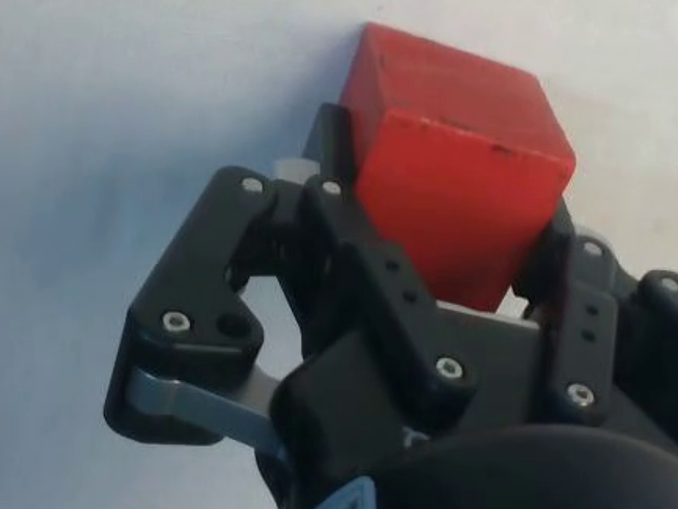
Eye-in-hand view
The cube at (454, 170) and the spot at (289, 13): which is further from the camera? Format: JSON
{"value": "spot at (289, 13)"}
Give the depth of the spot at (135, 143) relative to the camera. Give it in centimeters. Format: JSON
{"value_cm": 26.9}
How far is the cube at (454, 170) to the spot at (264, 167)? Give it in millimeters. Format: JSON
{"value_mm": 78}
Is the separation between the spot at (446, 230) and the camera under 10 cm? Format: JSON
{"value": false}
